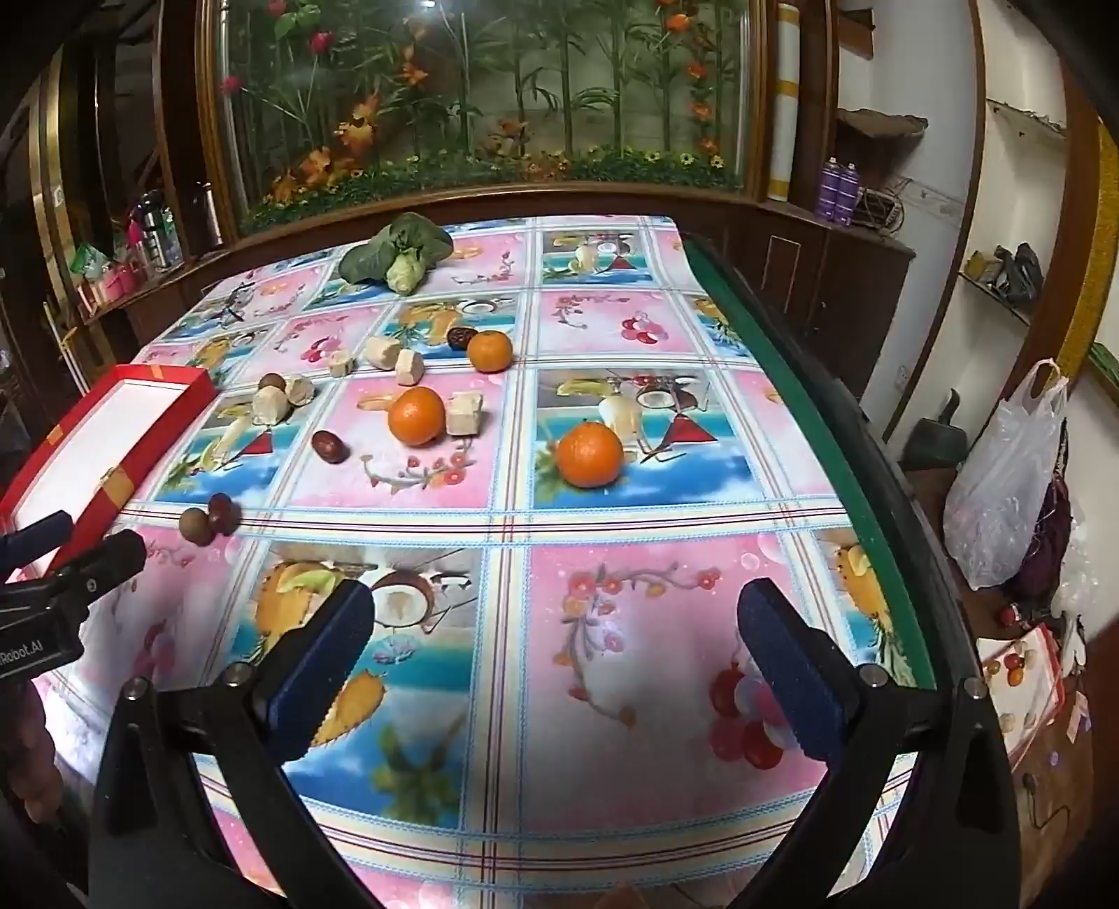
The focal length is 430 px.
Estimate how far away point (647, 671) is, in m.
0.147
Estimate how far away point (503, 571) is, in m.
0.183
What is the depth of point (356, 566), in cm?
18.4
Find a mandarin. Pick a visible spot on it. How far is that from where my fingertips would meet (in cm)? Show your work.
Where the fingertips would meet: at (558, 579), depth ≈ 12.9 cm
Mandarin: at (588, 452), depth ≈ 20.1 cm
Ahead = object depth - fingertip depth = 20.1 - 12.9 = 7.2 cm
Right of the fingertips ≈ 1.5 cm
Down from the fingertips ≈ -4.0 cm
Total distance = √(ahead² + right² + down²) = √(7.2² + 1.5² + (-4.0)²) = 8.4 cm
